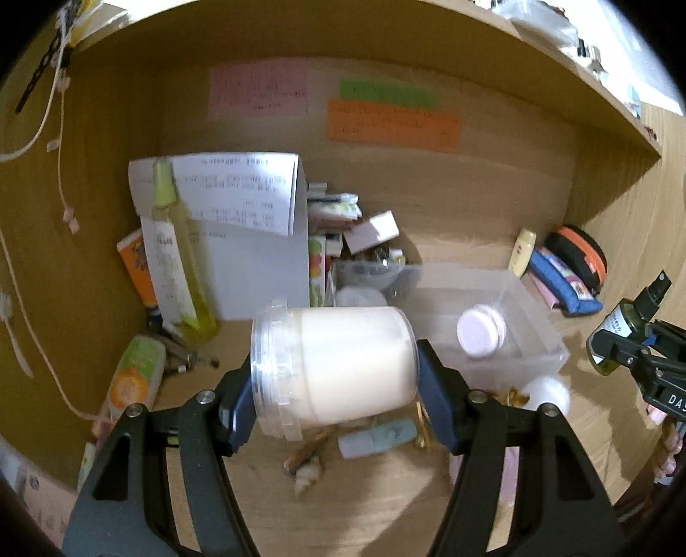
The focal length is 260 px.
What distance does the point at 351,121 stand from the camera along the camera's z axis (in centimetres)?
32.4

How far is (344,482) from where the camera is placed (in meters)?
0.170

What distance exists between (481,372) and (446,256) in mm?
295

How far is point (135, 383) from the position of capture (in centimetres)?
19.2

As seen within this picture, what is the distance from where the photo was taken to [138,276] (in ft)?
0.830

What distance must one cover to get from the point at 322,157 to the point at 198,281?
237 millimetres

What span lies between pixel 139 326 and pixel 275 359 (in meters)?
0.302

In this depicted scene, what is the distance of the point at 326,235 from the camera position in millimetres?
318

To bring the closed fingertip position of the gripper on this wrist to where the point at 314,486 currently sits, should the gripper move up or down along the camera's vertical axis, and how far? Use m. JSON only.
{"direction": "down", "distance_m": 0.137}

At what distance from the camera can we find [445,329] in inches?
12.95

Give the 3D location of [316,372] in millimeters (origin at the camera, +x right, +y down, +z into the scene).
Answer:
(-9, 34, 88)

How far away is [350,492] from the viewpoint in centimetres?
16.1

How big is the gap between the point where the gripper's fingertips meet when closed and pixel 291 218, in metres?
0.127

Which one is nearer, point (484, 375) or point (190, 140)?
point (484, 375)

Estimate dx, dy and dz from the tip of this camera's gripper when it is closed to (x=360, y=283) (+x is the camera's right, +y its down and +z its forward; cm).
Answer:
(2.3, -2.6, 21.6)

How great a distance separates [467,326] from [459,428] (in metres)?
0.232

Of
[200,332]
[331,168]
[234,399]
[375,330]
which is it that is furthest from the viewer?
[331,168]

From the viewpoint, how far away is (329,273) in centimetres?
29.9

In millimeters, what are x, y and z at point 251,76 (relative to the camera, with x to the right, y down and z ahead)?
(-127, -276, 269)

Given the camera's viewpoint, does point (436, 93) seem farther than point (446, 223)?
No

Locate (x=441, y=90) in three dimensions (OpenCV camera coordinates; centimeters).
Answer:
(14.7, -27.7, 29.9)

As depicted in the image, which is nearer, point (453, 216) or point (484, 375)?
point (484, 375)

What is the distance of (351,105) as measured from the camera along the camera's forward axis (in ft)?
1.018

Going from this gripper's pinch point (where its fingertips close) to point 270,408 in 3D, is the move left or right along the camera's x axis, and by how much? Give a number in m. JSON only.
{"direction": "left", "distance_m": 0.026}

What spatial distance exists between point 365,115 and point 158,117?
1.028 feet

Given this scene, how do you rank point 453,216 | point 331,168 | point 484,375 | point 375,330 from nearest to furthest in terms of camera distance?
point 375,330
point 484,375
point 331,168
point 453,216

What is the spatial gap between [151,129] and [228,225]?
0.218 m
